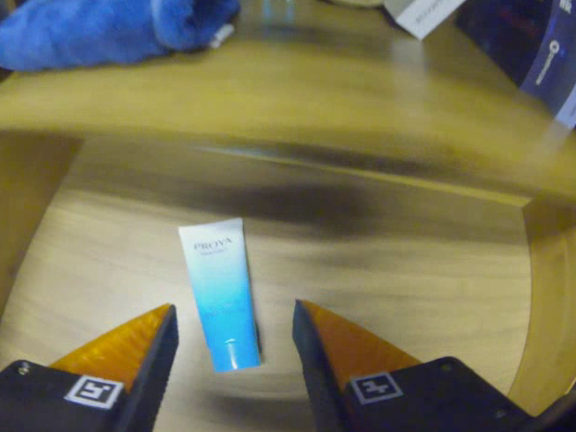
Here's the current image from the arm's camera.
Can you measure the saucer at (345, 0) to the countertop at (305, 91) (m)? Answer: 0.210 m
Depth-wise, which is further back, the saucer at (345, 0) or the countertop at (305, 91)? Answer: the saucer
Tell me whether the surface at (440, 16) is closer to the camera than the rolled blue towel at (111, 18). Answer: no
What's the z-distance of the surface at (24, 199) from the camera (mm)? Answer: 183 mm
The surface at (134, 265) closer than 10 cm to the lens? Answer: no
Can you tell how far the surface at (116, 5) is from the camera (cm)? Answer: 10.3 cm
